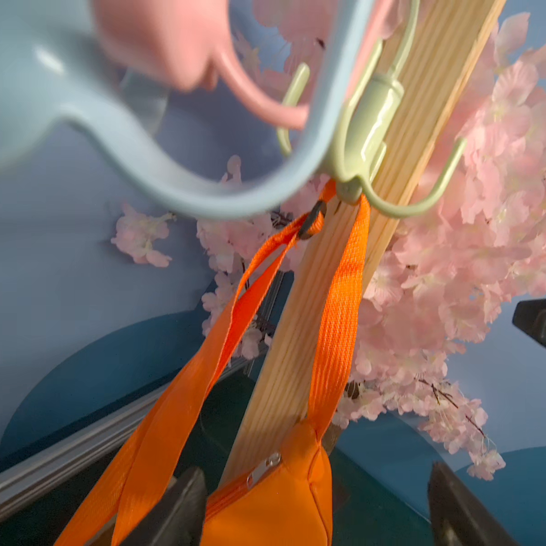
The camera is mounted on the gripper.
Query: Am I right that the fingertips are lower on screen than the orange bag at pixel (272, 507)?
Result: No.
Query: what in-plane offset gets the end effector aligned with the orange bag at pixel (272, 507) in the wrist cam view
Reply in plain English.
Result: Move the gripper 0.035 m left and 0.159 m down.
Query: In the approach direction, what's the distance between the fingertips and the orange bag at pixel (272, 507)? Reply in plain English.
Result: Close to 0.079 m.
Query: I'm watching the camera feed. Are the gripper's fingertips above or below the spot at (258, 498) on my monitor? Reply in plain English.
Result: The gripper's fingertips appear above the spot at (258, 498) in the image.
